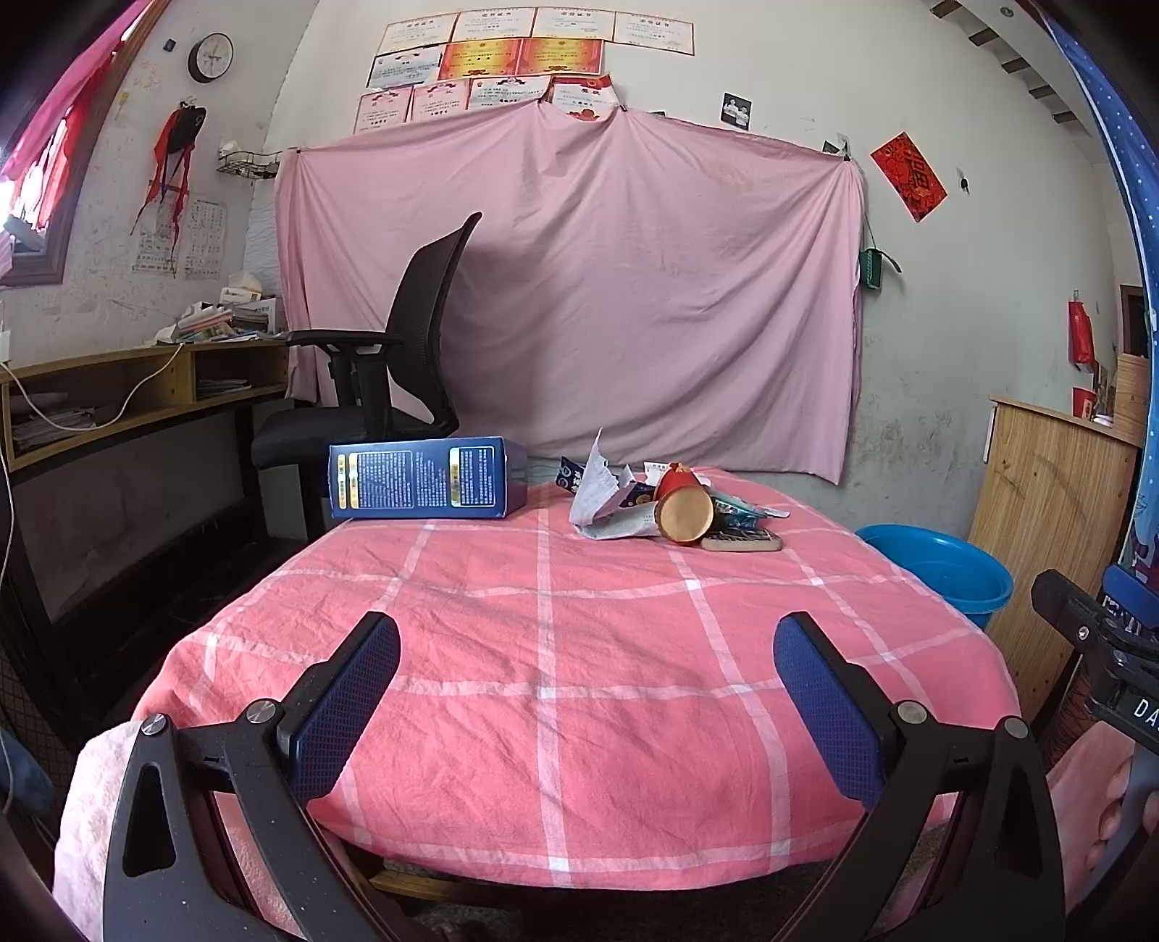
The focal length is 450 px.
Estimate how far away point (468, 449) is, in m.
0.382
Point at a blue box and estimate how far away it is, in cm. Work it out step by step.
Position in the image: (424, 479)
Edges: (427, 440), (427, 517)
Size in pixels = 517 - 440 = 77 px
Real size ≈ 7.0 cm
Distance = focal length × real size / size in pixels = 450 × 7.0 / 77 = 40.9 cm
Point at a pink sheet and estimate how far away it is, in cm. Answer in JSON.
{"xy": [658, 279], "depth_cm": 113.2}
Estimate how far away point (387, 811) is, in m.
0.141
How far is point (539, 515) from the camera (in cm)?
41.0
